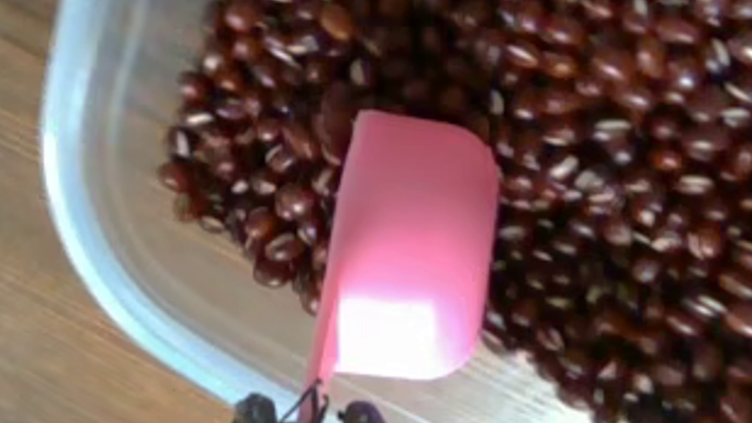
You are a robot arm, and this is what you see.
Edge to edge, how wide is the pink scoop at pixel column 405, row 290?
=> 26 millimetres
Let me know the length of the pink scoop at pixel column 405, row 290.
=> 42 millimetres
